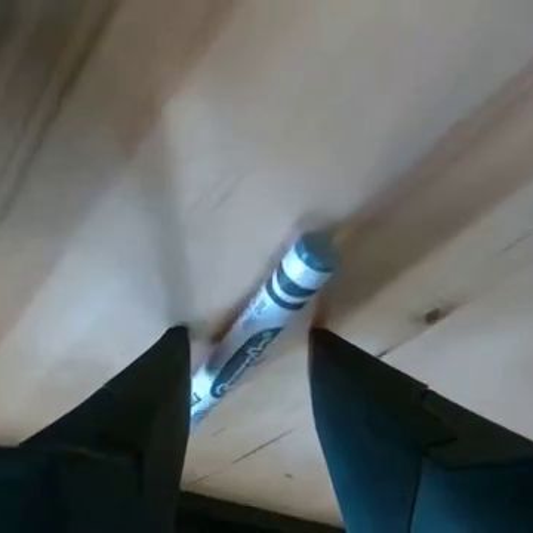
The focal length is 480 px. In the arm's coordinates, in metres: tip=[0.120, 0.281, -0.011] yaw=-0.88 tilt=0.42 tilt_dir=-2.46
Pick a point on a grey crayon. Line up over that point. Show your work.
Grey crayon: pixel (267, 317)
Going straight down, the gripper lands at: (256, 354)
Error right in the image ≈ 0.001 m
Error up in the image ≈ 0.017 m
Image right, in the arm's axes = (cos(yaw), sin(yaw)) = (cos(-0.88), sin(-0.88)) = (0.637, -0.771)
Image up, in the arm's axes = (-sin(yaw), cos(yaw)) = (0.771, 0.637)
Move = error right · image right + error up · image up = 0.001 · (0.637, -0.771) + 0.017 · (0.771, 0.637) = (0.014, 0.010) m
Goal = tip + move = (0.120, 0.281) + (0.014, 0.010) = (0.134, 0.291) m
Length of the move = √(0.014² + 0.010²) = 0.017 m
Lined up already (within 0.02 m)? 0.017 < 0.02, so yes
